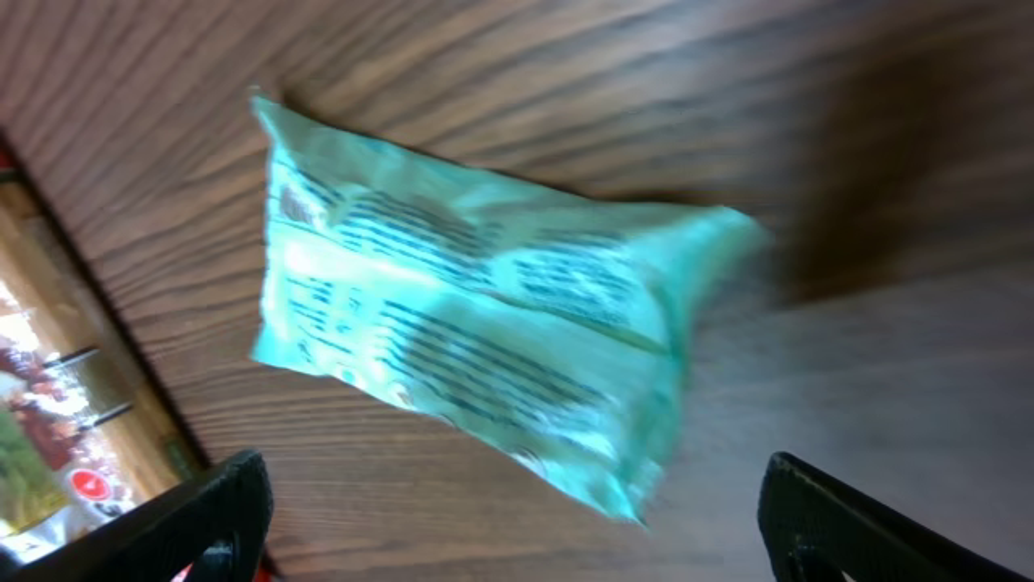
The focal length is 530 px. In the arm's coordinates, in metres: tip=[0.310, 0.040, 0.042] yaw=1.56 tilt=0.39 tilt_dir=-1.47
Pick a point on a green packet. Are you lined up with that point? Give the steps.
Green packet: pixel (487, 296)
Where the gripper would land: (552, 405)
Gap right in the picture ≈ -0.019 m
Gap up in the picture ≈ 0.018 m
Picture right, in the arm's axes = (cos(yaw), sin(yaw)) = (cos(1.56), sin(1.56)) = (0.011, 1.000)
Picture up, in the arm's axes = (-sin(yaw), cos(yaw)) = (-1.000, 0.011)
Move = gap right · picture right + gap up · picture up = -0.019 · (0.011, 1.000) + 0.018 · (-1.000, 0.011) = (-0.018, -0.019) m
Goal = tip + move = (0.310, 0.040) + (-0.018, -0.019) = (0.292, 0.021) m
Length of the move = √((-0.018)² + (-0.019)²) = 0.026 m
Lined up (within 0.02 m)? 0.026 ≥ 0.02, so no
